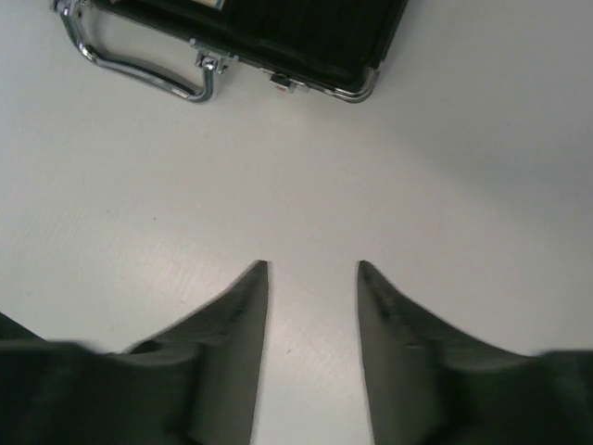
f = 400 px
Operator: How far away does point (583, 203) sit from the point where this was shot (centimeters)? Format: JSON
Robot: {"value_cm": 23.9}
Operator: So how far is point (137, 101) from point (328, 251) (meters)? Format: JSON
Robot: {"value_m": 0.172}
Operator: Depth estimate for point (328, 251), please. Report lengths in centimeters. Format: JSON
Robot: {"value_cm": 27.4}
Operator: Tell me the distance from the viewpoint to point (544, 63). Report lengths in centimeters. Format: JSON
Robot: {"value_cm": 23.5}
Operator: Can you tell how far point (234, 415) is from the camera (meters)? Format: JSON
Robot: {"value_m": 0.080}
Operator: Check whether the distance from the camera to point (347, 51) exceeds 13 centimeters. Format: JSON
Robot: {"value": true}
